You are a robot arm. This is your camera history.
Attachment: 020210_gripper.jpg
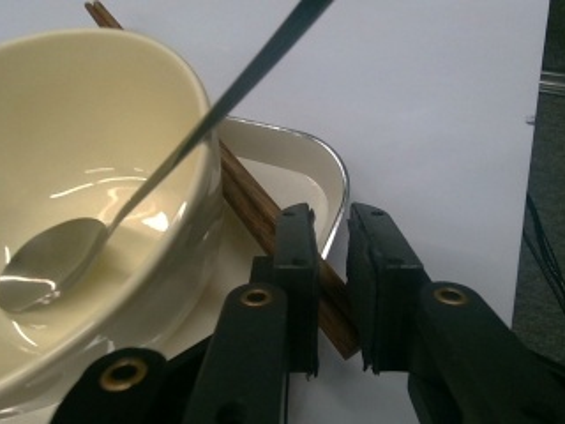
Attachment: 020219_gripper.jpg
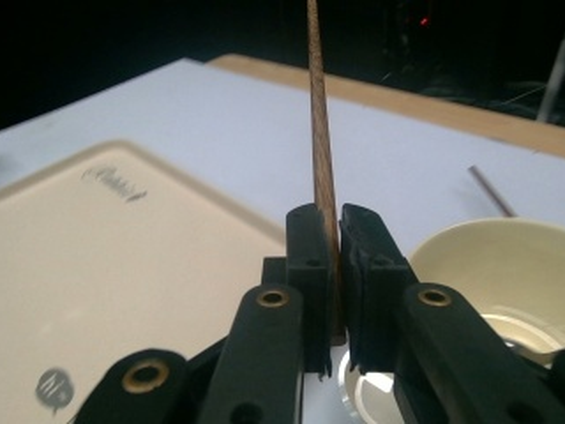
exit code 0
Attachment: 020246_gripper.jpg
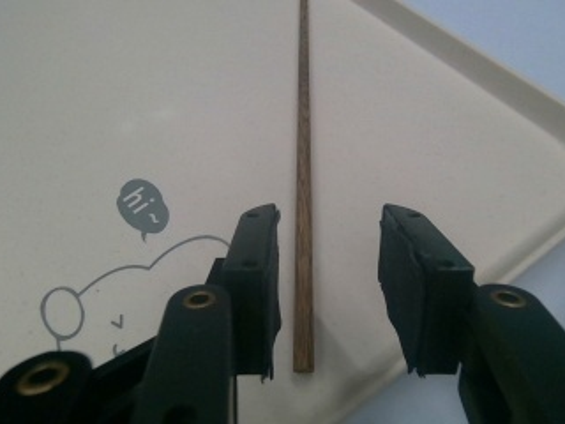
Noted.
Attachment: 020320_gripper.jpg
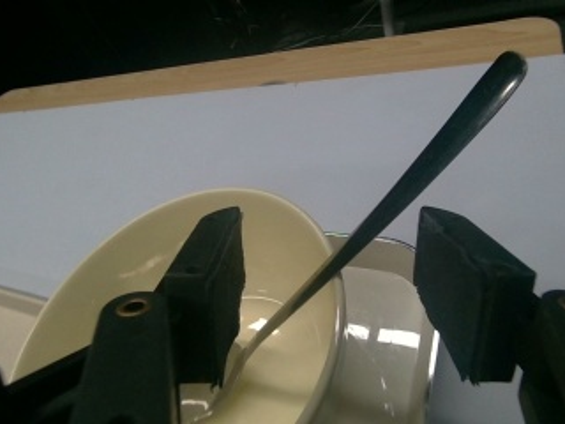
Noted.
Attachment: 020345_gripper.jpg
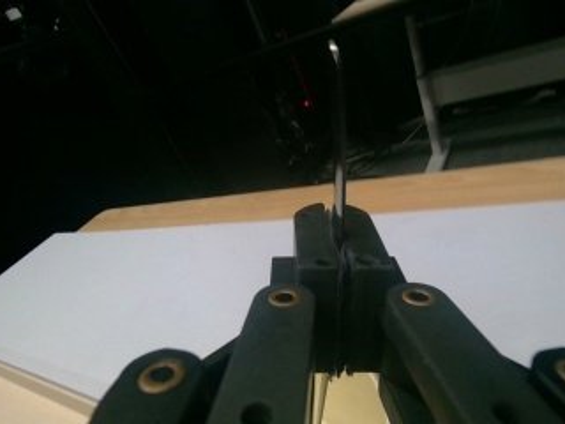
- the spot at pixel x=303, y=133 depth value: 1.987 m
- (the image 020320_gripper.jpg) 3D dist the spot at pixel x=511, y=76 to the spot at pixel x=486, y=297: 0.046 m
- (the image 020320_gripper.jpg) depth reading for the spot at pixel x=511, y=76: 0.078 m
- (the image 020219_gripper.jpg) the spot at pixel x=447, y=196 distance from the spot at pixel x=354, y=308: 0.284 m
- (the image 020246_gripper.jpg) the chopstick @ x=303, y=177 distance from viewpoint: 0.170 m
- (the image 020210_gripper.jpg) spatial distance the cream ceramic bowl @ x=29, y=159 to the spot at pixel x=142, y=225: 0.049 m
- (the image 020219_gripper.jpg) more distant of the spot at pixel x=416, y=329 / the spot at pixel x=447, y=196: The spot at pixel x=447, y=196
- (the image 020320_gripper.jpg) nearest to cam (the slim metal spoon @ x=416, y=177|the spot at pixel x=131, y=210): The slim metal spoon @ x=416, y=177
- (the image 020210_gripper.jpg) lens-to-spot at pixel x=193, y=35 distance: 0.240 m
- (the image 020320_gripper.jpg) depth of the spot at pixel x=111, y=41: 1.404 m
